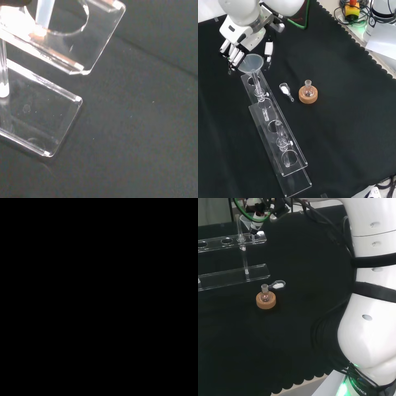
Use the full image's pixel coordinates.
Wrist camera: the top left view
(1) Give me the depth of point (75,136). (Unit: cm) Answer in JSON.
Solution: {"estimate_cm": 33.9}
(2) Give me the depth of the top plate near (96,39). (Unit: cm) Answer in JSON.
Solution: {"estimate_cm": 17.8}
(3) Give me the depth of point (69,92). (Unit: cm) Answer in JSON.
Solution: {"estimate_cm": 36.3}
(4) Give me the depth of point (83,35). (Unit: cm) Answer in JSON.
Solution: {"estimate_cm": 17.7}
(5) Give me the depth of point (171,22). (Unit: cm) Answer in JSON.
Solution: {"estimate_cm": 49.6}
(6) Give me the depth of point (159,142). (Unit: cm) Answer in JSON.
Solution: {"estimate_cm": 37.1}
